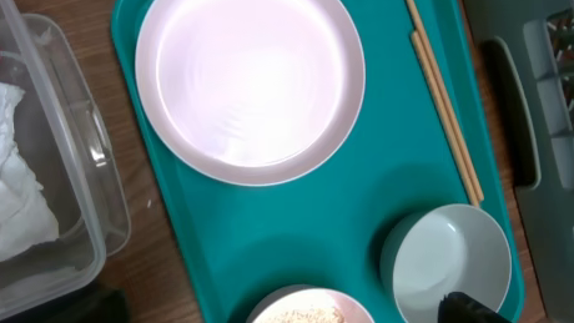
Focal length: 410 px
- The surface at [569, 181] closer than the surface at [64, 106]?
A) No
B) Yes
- A) No
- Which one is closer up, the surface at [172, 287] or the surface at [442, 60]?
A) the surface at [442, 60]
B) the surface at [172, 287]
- B) the surface at [172, 287]
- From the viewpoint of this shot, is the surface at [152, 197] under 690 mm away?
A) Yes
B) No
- A) Yes
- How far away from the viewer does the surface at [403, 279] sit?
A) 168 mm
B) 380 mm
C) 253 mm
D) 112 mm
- B) 380 mm
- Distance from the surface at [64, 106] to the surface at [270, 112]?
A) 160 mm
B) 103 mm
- A) 160 mm
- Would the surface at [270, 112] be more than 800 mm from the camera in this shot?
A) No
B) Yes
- A) No
